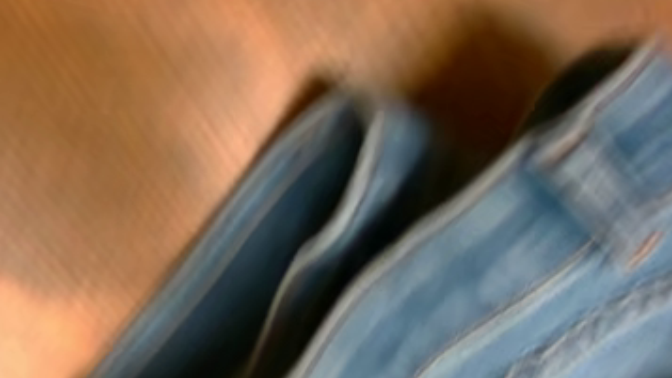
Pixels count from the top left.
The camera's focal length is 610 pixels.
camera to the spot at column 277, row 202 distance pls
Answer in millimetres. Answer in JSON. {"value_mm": 179}
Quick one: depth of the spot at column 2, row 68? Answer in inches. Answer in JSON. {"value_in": 5.9}
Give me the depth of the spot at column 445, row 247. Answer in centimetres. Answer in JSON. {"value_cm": 17.1}
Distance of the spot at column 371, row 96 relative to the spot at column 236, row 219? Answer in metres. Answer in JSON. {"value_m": 0.054}
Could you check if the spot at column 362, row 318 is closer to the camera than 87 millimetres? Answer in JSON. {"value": false}
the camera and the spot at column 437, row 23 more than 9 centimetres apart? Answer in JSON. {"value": true}
